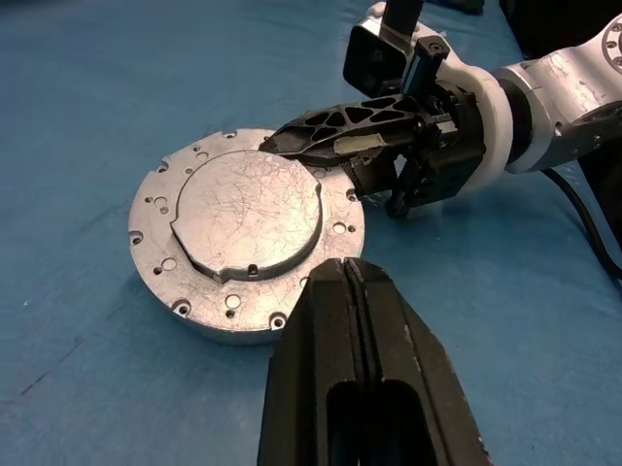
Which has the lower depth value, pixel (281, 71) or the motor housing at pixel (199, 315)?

the motor housing at pixel (199, 315)

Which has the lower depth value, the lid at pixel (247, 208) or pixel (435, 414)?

pixel (435, 414)

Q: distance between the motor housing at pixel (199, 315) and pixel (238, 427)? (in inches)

1.7 in

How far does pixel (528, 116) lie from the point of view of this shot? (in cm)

19.1 cm

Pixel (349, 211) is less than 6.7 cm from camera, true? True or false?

false

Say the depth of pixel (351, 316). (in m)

0.074 m

